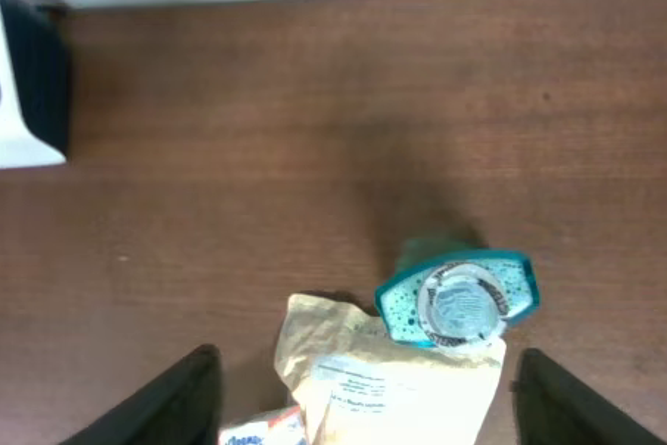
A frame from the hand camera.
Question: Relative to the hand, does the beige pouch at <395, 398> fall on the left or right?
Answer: right

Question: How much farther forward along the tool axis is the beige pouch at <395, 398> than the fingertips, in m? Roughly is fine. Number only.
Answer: 0.14

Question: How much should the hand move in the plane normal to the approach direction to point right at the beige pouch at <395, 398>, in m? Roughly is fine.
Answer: 0.02 to the right, then 0.16 down

